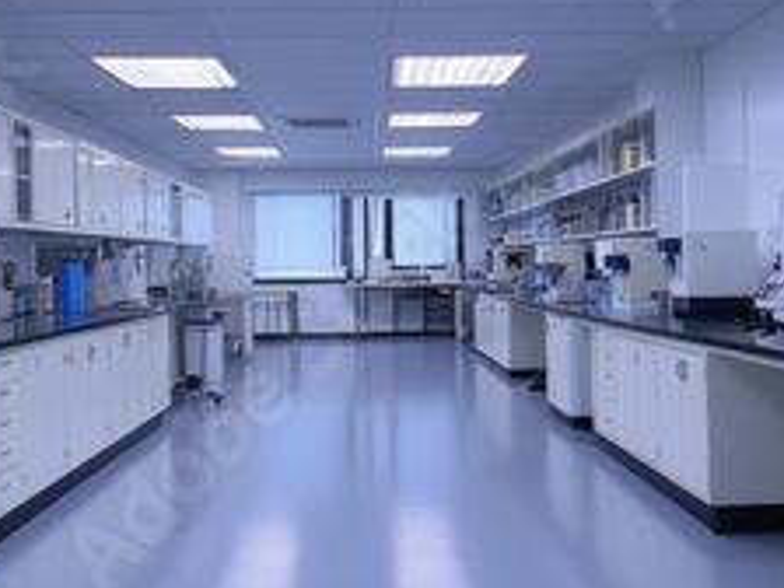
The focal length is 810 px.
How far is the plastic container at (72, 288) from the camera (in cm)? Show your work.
Edges: (73, 260), (72, 316)
Real size ≈ 39.9 cm
Apparent size = sqrt((73 - 72)^2 + (316 - 260)^2) = 56 px
Depth = focal length * real size / apparent size = 810 * 39.9 / 56 = 577.1 cm
